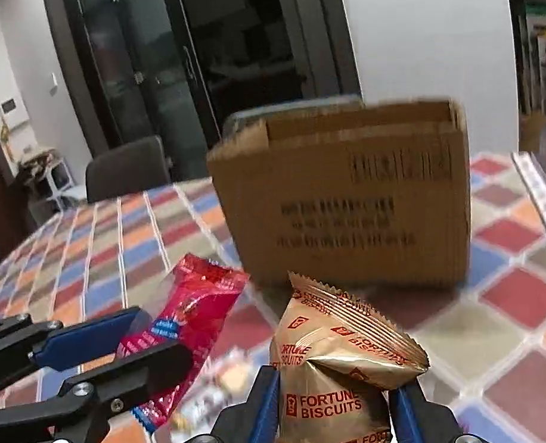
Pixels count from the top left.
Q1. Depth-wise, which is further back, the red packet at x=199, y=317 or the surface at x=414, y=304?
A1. The surface at x=414, y=304.

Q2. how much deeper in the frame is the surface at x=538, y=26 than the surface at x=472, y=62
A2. 1535 mm.

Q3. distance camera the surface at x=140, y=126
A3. 1908 mm.

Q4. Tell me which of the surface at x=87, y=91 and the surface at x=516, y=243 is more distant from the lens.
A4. The surface at x=87, y=91.

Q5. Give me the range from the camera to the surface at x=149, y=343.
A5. 146 mm.

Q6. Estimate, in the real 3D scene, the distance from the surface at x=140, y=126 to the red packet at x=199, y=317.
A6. 1980 mm.

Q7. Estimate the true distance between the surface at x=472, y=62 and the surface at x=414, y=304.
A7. 1172 mm.

